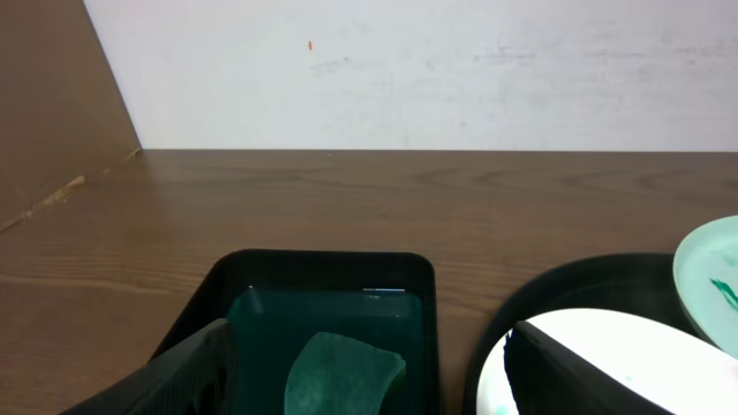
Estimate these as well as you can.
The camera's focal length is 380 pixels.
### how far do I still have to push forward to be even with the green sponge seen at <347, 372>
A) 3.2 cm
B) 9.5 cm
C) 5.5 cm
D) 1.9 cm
B

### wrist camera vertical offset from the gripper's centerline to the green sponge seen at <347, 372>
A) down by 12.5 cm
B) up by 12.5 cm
A

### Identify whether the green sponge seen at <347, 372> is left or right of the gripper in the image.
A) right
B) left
B

